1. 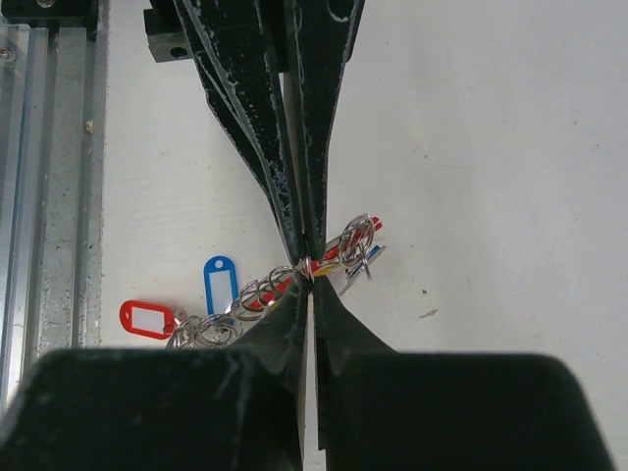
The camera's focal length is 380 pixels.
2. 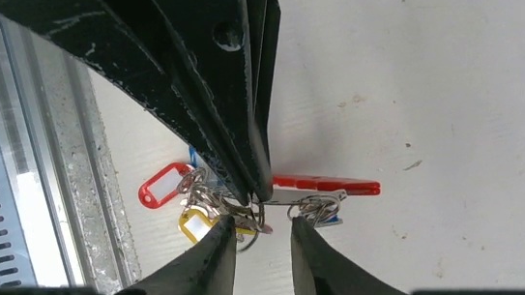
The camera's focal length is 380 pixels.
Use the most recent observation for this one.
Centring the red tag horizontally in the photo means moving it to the right.
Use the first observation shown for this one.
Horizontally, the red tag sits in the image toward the left.
